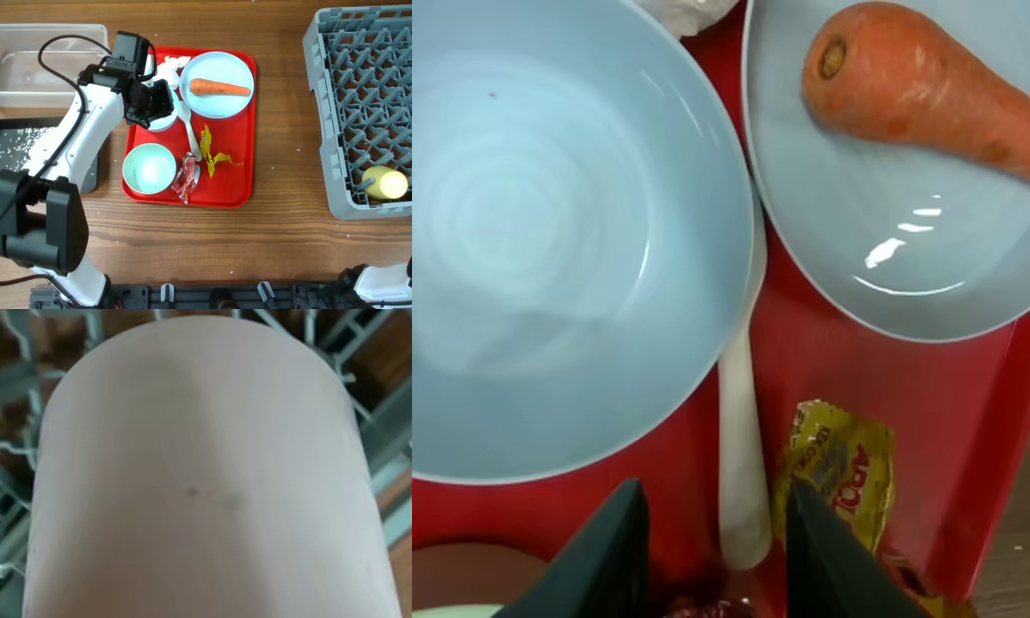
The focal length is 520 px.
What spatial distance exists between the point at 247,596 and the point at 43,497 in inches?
1.64

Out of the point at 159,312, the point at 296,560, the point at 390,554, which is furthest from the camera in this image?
the point at 390,554

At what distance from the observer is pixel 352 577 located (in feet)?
0.252

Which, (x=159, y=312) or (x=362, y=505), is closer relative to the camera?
(x=362, y=505)

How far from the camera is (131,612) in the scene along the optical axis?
2.67 inches

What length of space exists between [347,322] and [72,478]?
0.217 meters

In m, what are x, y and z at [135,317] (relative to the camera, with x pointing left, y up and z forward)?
(0.037, 0.076, 0.276)

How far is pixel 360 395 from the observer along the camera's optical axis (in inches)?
11.17

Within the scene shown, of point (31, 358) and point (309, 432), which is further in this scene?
point (31, 358)

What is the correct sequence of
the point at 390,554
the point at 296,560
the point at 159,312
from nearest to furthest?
the point at 296,560, the point at 159,312, the point at 390,554

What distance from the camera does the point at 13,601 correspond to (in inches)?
11.65

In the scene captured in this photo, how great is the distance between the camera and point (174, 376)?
0.088 meters

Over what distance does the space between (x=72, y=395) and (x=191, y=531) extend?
1.53 inches

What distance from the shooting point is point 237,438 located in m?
0.082

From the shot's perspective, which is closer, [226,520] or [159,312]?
[226,520]

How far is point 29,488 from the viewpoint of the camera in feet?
1.009

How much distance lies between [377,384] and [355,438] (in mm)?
195

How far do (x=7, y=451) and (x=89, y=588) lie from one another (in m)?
0.249

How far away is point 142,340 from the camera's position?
9.4 cm

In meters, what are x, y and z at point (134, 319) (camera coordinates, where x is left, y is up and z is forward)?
(0.038, 0.076, 0.276)

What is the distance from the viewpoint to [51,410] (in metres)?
0.100

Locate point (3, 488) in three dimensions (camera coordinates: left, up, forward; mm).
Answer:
(117, -14, 298)

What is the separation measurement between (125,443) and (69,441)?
0.51 inches
